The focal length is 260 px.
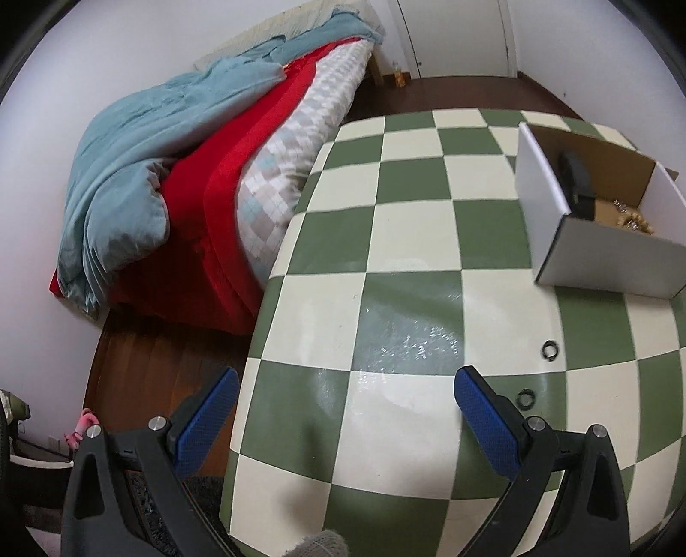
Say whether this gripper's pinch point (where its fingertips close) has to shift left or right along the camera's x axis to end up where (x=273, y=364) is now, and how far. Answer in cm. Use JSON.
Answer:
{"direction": "left", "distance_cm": 5.6}

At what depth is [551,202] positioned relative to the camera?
0.115 metres

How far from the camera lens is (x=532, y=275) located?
0.533 ft

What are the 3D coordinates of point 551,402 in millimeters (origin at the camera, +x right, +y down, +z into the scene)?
(130, 71, 117)

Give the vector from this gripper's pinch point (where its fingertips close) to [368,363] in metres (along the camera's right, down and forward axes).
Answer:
(0.015, 0.014, 0.042)

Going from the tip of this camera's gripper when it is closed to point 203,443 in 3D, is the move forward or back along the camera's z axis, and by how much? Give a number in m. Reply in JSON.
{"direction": "back", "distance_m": 0.061}

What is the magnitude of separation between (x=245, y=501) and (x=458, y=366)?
0.183 m

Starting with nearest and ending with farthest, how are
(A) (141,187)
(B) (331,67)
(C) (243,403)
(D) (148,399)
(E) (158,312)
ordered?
1. (C) (243,403)
2. (A) (141,187)
3. (E) (158,312)
4. (B) (331,67)
5. (D) (148,399)

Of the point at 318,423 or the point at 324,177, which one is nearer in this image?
the point at 318,423

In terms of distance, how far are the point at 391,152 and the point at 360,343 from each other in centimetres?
23.9

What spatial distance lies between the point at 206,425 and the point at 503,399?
108 mm

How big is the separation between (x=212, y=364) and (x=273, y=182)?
2.304 ft

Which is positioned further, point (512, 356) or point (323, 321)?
point (323, 321)

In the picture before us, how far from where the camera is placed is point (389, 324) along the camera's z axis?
18.2 centimetres

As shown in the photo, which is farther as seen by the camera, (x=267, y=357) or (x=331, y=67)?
(x=331, y=67)

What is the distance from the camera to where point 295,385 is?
0.179 meters

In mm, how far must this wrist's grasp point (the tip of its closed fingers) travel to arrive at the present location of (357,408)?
51

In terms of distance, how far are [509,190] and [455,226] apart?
0.262 feet

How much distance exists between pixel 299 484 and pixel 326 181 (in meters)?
0.305

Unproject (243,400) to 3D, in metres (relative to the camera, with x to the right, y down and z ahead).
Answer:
(-0.081, 0.087, 0.185)

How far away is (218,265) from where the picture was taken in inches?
14.28

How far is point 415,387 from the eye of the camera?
0.154 metres

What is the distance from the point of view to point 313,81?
0.568m

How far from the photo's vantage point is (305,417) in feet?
0.541

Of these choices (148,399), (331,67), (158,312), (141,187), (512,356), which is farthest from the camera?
(148,399)

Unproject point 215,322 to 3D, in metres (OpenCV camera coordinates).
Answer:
(-0.286, 0.069, 0.528)

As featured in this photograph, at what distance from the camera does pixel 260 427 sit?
0.169 meters
